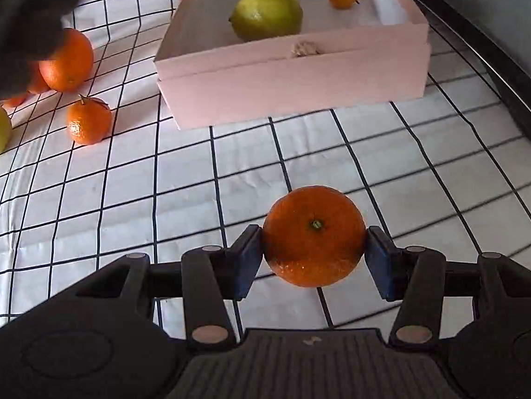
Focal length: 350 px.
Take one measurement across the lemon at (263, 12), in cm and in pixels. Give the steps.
Actual span ≈ 6.5 cm
Opposite edges: (229, 18), (301, 7)
Span in pixels = √((301 − 229)² + (18 − 7)²) = 73 px
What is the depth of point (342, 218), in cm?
12.0
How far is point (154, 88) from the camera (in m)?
0.31
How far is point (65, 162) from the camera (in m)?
0.26
